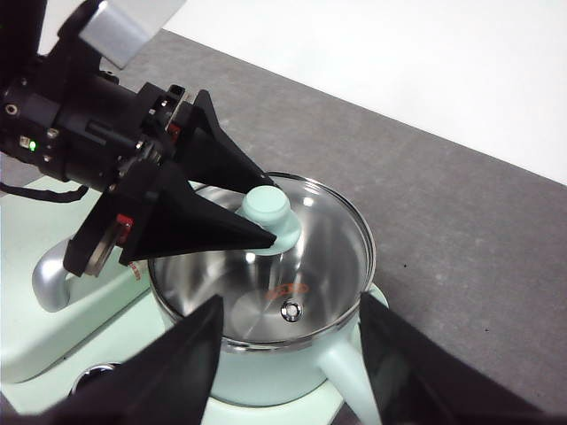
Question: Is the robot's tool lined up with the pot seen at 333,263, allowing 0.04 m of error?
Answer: No

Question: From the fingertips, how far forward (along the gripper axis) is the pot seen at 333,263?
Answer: Around 0.166 m

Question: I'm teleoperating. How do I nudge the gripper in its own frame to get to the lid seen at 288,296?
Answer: Left by 0.002 m, down by 0.099 m, forward by 0.157 m

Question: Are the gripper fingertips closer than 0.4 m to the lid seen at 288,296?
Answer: Yes

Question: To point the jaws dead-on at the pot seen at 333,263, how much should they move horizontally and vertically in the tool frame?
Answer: Right by 0.032 m, down by 0.076 m

